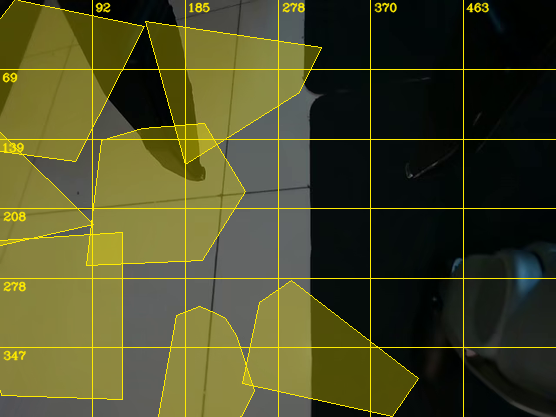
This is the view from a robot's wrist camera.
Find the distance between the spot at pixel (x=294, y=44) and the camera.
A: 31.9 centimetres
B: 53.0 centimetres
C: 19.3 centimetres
B: 53.0 centimetres
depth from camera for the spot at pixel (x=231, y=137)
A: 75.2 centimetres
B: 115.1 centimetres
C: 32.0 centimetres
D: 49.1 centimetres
D: 49.1 centimetres
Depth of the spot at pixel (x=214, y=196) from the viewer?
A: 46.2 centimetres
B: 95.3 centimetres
A: 46.2 centimetres
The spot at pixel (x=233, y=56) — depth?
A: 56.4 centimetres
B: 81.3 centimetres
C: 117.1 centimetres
A: 56.4 centimetres
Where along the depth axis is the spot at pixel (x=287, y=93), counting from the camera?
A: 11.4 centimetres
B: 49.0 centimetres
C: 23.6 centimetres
B: 49.0 centimetres
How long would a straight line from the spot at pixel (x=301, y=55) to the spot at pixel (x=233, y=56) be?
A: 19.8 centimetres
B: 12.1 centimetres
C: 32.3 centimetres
B: 12.1 centimetres
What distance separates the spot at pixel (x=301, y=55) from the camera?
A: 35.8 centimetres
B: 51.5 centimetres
B: 51.5 centimetres
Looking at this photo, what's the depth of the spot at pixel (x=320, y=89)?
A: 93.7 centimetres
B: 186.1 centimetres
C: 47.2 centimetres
C: 47.2 centimetres
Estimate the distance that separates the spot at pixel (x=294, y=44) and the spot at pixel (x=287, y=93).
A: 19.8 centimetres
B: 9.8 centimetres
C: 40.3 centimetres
B: 9.8 centimetres
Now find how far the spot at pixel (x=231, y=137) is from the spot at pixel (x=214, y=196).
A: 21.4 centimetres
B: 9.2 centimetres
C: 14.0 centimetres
B: 9.2 centimetres
